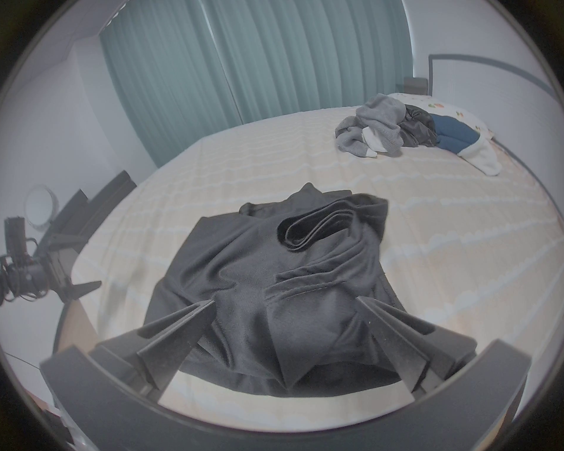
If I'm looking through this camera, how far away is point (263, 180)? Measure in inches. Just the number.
12.8
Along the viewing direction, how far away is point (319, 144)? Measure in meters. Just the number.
0.403
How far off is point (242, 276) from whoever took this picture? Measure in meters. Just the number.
0.153
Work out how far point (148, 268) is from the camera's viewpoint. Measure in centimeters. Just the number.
22.2
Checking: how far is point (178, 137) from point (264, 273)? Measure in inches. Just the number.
88.0
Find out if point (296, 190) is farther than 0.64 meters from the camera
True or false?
false
